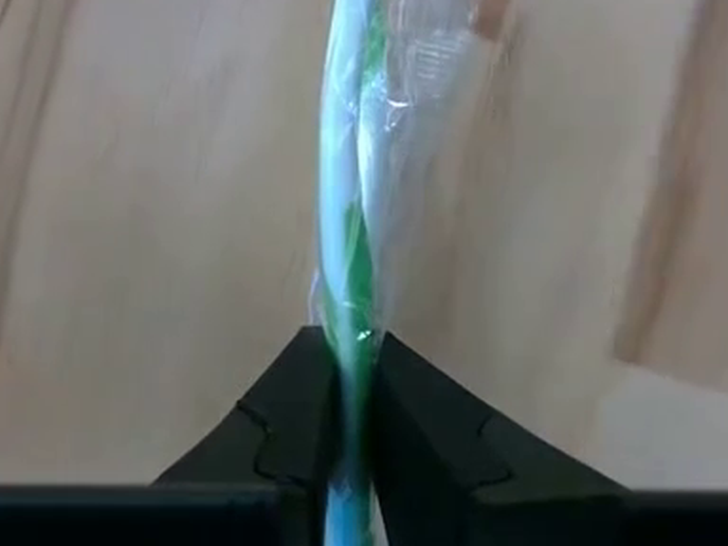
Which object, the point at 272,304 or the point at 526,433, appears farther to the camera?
the point at 272,304

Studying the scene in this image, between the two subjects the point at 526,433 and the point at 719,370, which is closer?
the point at 526,433

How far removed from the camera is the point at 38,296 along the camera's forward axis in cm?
10.2

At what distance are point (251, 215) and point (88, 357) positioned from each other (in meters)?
0.04

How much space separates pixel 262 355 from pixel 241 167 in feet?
0.12

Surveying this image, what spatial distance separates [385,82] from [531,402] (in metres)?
0.07

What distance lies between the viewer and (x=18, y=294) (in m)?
0.10

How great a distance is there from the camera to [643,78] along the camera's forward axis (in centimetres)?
14.3

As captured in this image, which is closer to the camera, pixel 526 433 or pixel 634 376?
pixel 526 433

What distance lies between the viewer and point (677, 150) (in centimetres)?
14.7

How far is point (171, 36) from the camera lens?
0.11m

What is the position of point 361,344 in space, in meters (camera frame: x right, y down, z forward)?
(-0.001, 0.011, 0.098)

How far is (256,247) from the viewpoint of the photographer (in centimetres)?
11.5

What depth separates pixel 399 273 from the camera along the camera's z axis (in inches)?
4.94

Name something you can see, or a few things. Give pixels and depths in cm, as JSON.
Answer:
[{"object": "green-and-white toothbrush", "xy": [353, 160], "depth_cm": 11.5}]

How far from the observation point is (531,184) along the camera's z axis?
0.442 feet

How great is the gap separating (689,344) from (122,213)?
0.422 feet

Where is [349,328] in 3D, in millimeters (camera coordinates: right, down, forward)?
(-3, 9, 101)
